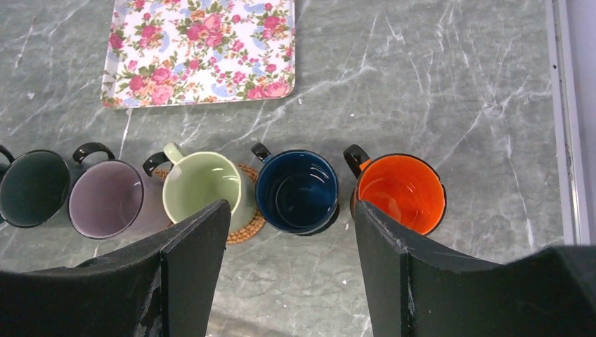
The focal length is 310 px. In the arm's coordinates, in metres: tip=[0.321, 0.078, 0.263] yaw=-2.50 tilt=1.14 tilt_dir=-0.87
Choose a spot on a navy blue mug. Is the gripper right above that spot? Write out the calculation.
Navy blue mug: at (296, 189)
Where the gripper would land: (317, 228)
Offset right in the picture: about -0.033 m
Offset up in the picture: about 0.055 m
Picture right, in the arm's axes = (cos(yaw), sin(yaw)) = (cos(-2.50), sin(-2.50)) = (-0.801, -0.598)
Picture up, in the arm's axes = (-sin(yaw), cos(yaw)) = (0.598, -0.801)
Move = offset right * picture right + offset up * picture up = -0.033 * (-0.801, -0.598) + 0.055 * (0.598, -0.801) = (0.059, -0.024) m
Goal = tip + move = (0.321, 0.078) + (0.059, -0.024) = (0.380, 0.054) m
Distance to move = sqrt(0.059^2 + (-0.024)^2) = 0.064 m
Lined up (within 0.02 m)? 0.064 >= 0.02, so no
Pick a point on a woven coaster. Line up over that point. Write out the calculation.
Woven coaster: at (241, 235)
Where the gripper would land: (317, 228)
Offset right in the picture: about -0.105 m
Offset up in the picture: about -0.004 m
Picture right, in the arm's axes = (cos(yaw), sin(yaw)) = (cos(-2.50), sin(-2.50)) = (-0.801, -0.598)
Picture up, in the arm's axes = (-sin(yaw), cos(yaw)) = (0.598, -0.801)
Move = offset right * picture right + offset up * picture up = -0.105 * (-0.801, -0.598) + (-0.004) * (0.598, -0.801) = (0.082, 0.066) m
Goal = tip + move = (0.321, 0.078) + (0.082, 0.066) = (0.403, 0.144) m
Distance to move = sqrt(0.082^2 + 0.066^2) = 0.105 m
Lined up before the move (within 0.02 m)? 0.105 >= 0.02, so no
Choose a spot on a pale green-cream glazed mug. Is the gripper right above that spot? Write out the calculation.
Pale green-cream glazed mug: at (205, 179)
Where the gripper would land: (317, 228)
Offset right in the picture: about -0.145 m
Offset up in the picture: about 0.065 m
Picture right, in the arm's axes = (cos(yaw), sin(yaw)) = (cos(-2.50), sin(-2.50)) = (-0.801, -0.598)
Picture up, in the arm's axes = (-sin(yaw), cos(yaw)) = (0.598, -0.801)
Move = offset right * picture right + offset up * picture up = -0.145 * (-0.801, -0.598) + 0.065 * (0.598, -0.801) = (0.155, 0.035) m
Goal = tip + move = (0.321, 0.078) + (0.155, 0.035) = (0.476, 0.113) m
Distance to move = sqrt(0.155^2 + 0.035^2) = 0.159 m
Lined up (within 0.02 m)? 0.159 >= 0.02, so no
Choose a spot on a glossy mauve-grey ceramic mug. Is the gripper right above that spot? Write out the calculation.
Glossy mauve-grey ceramic mug: at (114, 201)
Where the gripper would land: (317, 228)
Offset right in the picture: about -0.262 m
Offset up in the picture: about 0.036 m
Picture right, in the arm's axes = (cos(yaw), sin(yaw)) = (cos(-2.50), sin(-2.50)) = (-0.801, -0.598)
Picture up, in the arm's axes = (-sin(yaw), cos(yaw)) = (0.598, -0.801)
Move = offset right * picture right + offset up * picture up = -0.262 * (-0.801, -0.598) + 0.036 * (0.598, -0.801) = (0.231, 0.128) m
Goal = tip + move = (0.321, 0.078) + (0.231, 0.128) = (0.552, 0.206) m
Distance to move = sqrt(0.231^2 + 0.128^2) = 0.264 m
Lined up (within 0.02 m)? 0.264 >= 0.02, so no
